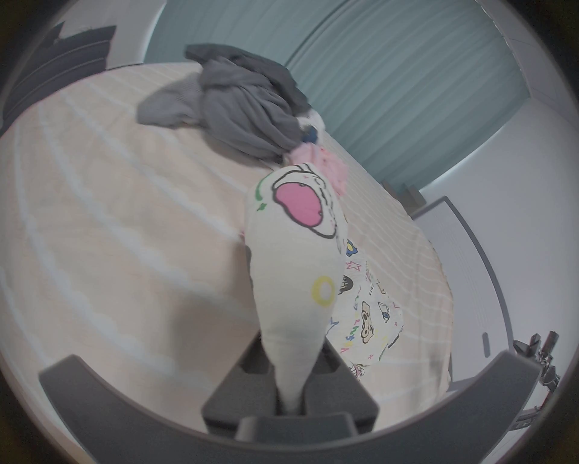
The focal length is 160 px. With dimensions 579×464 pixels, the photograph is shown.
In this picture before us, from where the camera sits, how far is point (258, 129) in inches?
8.62

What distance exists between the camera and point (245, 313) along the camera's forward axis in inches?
5.88

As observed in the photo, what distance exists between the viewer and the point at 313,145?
0.290 meters

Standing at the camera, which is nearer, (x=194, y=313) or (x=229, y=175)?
(x=194, y=313)

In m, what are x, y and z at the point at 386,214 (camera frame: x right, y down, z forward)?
(0.523, -0.091, 0.759)

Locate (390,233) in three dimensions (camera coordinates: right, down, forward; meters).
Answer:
(0.459, 0.008, 0.632)

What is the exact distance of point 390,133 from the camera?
3.548 feet

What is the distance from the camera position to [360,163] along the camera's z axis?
4.467 ft

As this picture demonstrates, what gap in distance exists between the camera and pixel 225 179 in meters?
0.225

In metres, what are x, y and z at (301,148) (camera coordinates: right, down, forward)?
(0.024, -0.162, 0.281)

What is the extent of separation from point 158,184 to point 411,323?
0.688 meters

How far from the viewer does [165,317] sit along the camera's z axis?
10.4 cm

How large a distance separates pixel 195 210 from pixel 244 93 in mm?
177

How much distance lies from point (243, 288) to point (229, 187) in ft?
0.483

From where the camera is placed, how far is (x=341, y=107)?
103.9cm

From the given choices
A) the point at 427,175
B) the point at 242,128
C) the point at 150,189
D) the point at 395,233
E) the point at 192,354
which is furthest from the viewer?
the point at 427,175

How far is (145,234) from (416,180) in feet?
6.607

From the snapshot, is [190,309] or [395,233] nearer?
[190,309]

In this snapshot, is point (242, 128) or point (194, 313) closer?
point (194, 313)

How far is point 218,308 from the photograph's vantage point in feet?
0.447

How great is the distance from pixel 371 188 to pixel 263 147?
32.40 inches

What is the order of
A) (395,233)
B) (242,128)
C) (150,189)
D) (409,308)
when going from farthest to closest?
(395,233)
(409,308)
(242,128)
(150,189)

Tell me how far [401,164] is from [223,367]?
1845 mm
